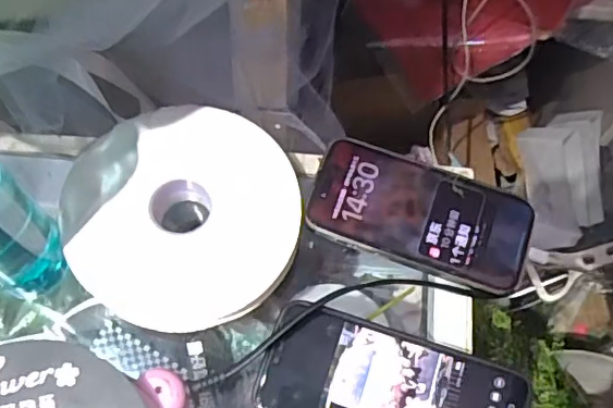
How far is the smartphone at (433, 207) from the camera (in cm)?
40.7
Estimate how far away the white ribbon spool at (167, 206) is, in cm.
39.3
